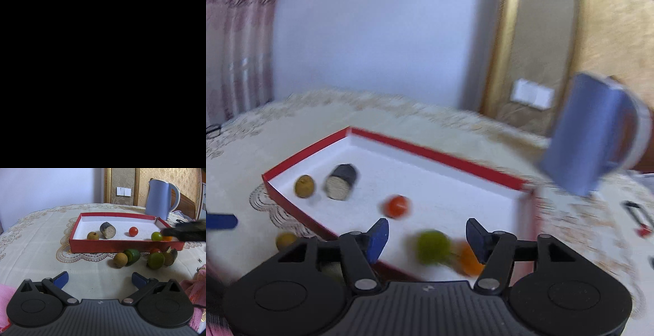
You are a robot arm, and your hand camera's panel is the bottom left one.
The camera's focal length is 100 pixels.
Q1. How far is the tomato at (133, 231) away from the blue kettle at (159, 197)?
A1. about 337 mm

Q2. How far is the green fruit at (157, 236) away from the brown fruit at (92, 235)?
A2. about 162 mm

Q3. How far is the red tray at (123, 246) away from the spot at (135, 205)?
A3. about 951 mm

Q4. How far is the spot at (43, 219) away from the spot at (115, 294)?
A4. about 449 mm

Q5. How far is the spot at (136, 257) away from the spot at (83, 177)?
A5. about 909 mm

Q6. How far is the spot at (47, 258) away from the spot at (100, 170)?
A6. about 945 mm

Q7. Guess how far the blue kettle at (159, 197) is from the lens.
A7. about 377 mm

